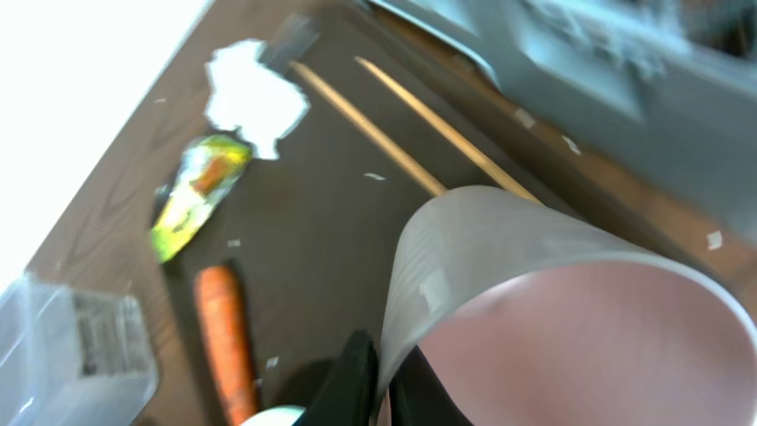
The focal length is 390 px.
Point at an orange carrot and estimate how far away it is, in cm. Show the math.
Pixel: (217, 289)
Opposite edges: (206, 349), (246, 342)
Apparent size = sqrt((246 - 206)^2 + (349 - 342)^2) = 41 px
Actual size ≈ 3.0 cm
Distance from the camera = focal length * actual size / apparent size = 390 * 3.0 / 41 = 28.5 cm
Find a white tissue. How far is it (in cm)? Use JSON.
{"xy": [258, 105], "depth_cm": 35.7}
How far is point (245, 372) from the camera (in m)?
0.28
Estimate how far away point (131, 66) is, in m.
0.49
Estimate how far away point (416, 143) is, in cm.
27.5
